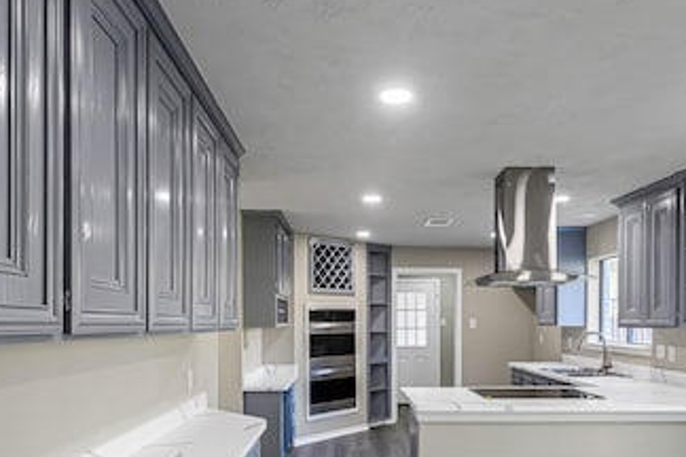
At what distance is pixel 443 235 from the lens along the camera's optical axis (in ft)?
21.7

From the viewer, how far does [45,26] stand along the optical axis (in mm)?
1269

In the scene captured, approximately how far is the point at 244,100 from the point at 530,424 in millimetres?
2393

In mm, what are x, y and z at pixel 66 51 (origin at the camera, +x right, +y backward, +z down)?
(-622, -1357, -387)

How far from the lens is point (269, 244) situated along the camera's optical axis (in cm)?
519

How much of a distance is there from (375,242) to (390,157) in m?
3.66

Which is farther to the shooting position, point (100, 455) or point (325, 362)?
point (325, 362)

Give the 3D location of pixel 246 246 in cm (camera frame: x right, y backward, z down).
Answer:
(-88, -524, 19)

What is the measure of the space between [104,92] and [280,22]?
27.3 inches

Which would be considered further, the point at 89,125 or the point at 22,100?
the point at 89,125

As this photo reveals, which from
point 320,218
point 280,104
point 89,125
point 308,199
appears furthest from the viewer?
point 320,218

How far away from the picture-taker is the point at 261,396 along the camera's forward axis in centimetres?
478

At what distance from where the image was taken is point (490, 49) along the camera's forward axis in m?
2.20

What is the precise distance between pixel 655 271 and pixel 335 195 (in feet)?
7.82

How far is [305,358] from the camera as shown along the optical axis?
19.9 ft

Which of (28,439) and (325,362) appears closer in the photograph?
(28,439)

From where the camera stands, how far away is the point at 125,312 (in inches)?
62.4

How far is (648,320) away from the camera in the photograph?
13.2 feet

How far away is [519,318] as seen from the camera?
24.7 feet

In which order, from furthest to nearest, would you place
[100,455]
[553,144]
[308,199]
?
[308,199], [553,144], [100,455]

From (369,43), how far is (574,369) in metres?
4.34

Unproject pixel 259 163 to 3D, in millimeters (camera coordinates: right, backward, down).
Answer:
(-524, -3679, -380)

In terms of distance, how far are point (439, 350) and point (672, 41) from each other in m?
6.59
